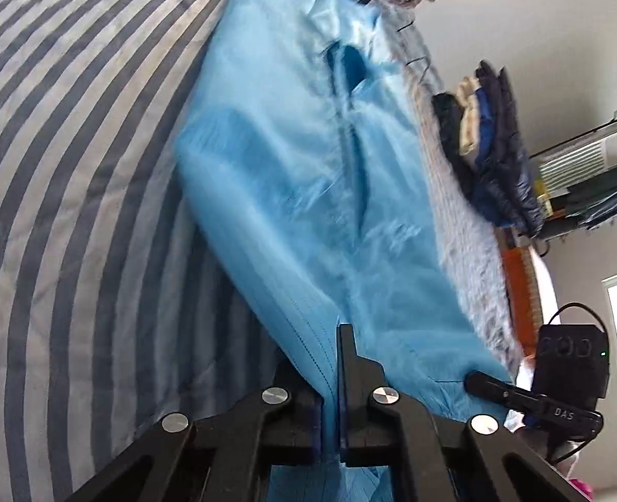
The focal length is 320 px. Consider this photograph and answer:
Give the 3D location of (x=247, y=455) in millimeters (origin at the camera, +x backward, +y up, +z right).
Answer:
(-58, -44, -14)

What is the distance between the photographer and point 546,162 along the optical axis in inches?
67.76

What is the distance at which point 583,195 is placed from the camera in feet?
5.939

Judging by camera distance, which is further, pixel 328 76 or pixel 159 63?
pixel 328 76

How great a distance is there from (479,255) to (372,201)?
38.6cm

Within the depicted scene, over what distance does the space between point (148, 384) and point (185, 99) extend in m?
0.177

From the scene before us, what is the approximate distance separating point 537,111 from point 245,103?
2.392 meters

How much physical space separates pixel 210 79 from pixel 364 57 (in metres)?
0.230

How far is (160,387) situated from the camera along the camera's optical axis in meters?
0.135

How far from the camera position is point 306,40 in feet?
0.990

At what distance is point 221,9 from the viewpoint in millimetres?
242

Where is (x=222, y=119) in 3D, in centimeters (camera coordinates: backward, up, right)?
(-18.5, 8.3, -5.6)

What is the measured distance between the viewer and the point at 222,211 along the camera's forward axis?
0.157 meters

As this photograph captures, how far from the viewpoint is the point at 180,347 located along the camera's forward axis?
149 mm

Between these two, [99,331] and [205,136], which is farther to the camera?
[205,136]

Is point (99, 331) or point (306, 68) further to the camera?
point (306, 68)

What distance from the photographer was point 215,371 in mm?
158

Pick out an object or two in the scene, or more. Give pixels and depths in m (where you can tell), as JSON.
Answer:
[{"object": "clothes rack", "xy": [591, 183], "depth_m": 1.732}, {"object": "grey-and-white striped quilt", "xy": [42, 193]}]
